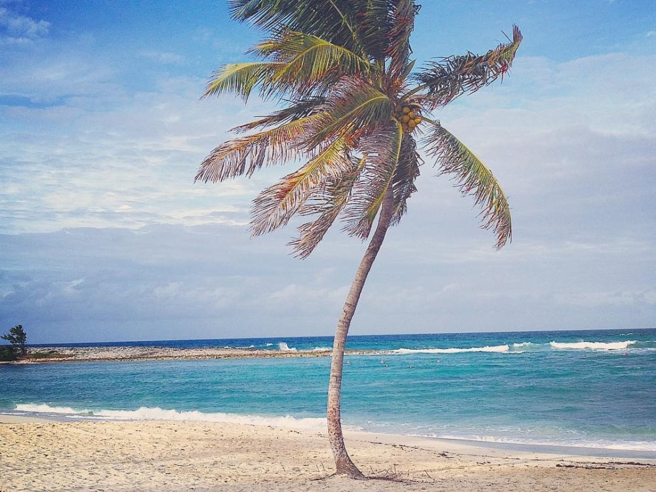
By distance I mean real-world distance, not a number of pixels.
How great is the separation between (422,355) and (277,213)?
5278 centimetres

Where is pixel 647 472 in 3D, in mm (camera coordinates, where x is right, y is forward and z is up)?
(5626, 10078, -3996)

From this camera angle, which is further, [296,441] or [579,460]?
[296,441]

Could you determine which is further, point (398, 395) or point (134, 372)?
point (134, 372)

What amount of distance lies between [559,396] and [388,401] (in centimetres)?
711

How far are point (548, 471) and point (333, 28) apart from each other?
8406 mm

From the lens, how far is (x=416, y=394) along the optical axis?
25828 millimetres

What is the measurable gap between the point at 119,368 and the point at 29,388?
15.5 metres

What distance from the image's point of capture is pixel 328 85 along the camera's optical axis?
9.17m

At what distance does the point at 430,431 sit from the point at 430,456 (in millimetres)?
5352

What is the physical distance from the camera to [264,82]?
8711mm

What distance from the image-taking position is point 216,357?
193 feet

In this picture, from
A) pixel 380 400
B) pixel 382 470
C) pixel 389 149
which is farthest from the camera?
pixel 380 400

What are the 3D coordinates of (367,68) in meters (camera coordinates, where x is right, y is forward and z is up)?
(0.59, 8.66, 2.69)

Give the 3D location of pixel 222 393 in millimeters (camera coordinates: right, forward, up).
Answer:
(-5241, 28281, -7286)

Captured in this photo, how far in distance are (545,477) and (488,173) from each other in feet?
17.0

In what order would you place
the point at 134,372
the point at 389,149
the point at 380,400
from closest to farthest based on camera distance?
the point at 389,149 < the point at 380,400 < the point at 134,372

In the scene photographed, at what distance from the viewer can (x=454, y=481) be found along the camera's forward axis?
9258 mm

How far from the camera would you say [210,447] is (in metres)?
12.9

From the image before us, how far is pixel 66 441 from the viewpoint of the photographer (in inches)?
510

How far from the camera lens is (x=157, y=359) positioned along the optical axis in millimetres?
59031

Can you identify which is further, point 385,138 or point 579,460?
point 579,460

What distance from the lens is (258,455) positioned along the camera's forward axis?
12.0 metres
